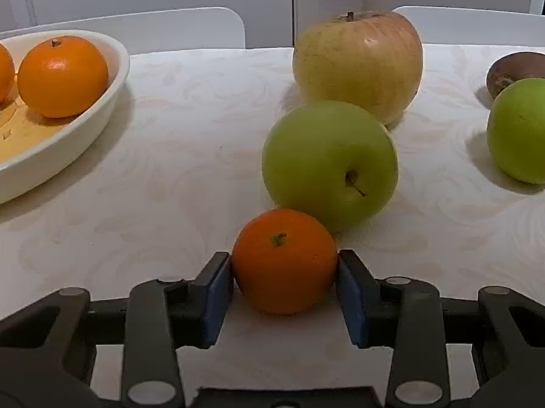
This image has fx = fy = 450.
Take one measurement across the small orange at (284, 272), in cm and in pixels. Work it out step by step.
Real span ≈ 3.6 cm
Edges: (284, 208), (284, 315)
Apparent span = 315 − 208 = 107 px
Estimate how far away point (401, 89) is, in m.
0.228
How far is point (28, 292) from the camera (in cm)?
16.1
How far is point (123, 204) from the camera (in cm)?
20.7
